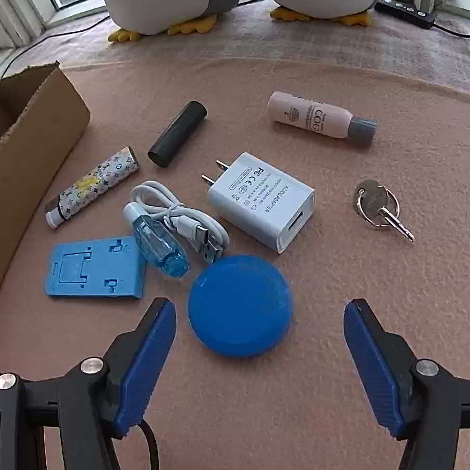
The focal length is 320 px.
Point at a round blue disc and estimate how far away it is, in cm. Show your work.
Pixel: (238, 299)
Edge pixels: (187, 306), (291, 306)
Apparent span = 291 - 187 = 104 px
Physical span ~ 4.9 cm
Distance = focal length * physical span / apparent span = 320 * 4.9 / 104 = 15.1 cm
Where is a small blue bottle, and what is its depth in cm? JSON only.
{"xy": [158, 245], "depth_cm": 14.9}
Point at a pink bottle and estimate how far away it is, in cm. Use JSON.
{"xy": [321, 118], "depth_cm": 18.6}
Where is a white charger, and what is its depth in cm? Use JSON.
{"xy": [264, 201], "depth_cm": 15.7}
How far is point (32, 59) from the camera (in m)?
0.40
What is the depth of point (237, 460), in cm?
11.9
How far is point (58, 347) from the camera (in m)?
0.16
